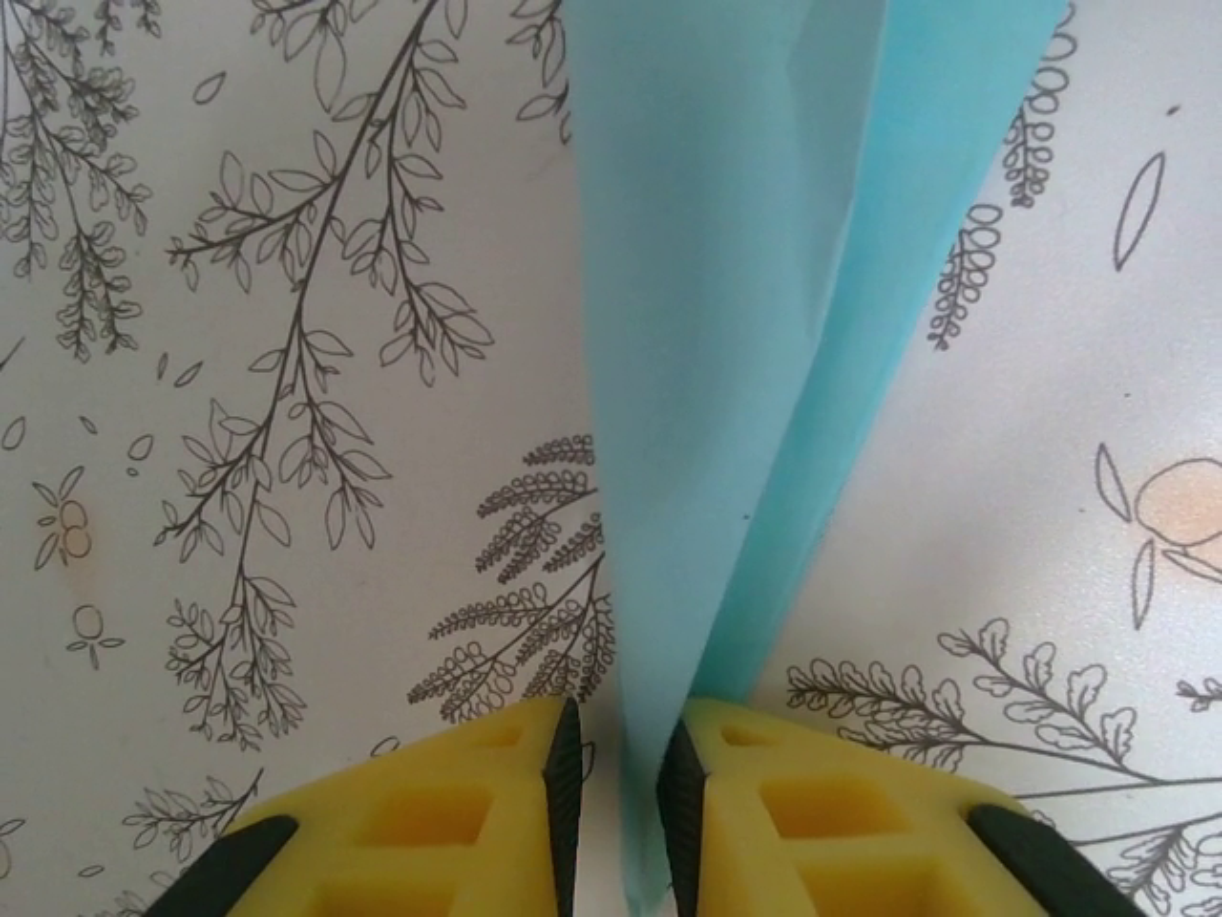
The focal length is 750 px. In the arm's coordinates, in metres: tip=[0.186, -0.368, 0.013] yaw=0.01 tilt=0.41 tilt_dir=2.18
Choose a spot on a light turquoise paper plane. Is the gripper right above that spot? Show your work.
Light turquoise paper plane: pixel (783, 153)
Where the gripper would land: (632, 732)
Gap right in the picture ~ 0.019 m
Gap up in the picture ~ 0.068 m
Picture right, in the arm's axes = (cos(yaw), sin(yaw)) = (cos(0.01), sin(0.01)) = (1.000, 0.010)
Picture up, in the arm's axes = (-sin(yaw), cos(yaw)) = (-0.010, 1.000)
Move = gap right * picture right + gap up * picture up = 0.019 * (1.000, 0.010) + 0.068 * (-0.010, 1.000) = (0.018, 0.068) m
New position = tip + move = (0.186, -0.368) + (0.018, 0.068) = (0.204, -0.300) m
Length of the move = sqrt(0.018**2 + 0.068**2) = 0.070 m
Lined up (within 0.02 m)? 0.070 >= 0.02, so no
